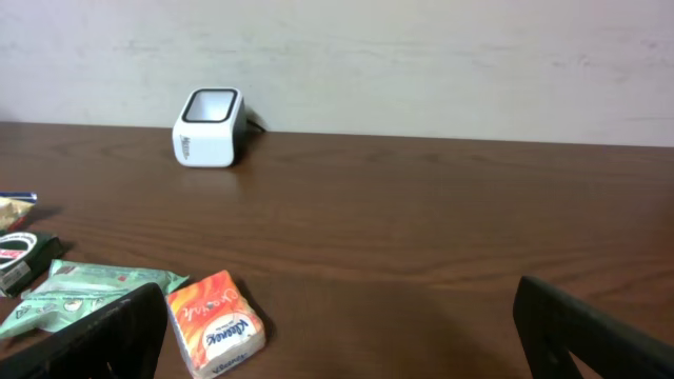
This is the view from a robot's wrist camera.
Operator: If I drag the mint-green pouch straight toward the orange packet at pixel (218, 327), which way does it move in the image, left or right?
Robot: right
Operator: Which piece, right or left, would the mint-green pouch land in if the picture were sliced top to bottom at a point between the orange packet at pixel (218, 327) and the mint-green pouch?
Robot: left
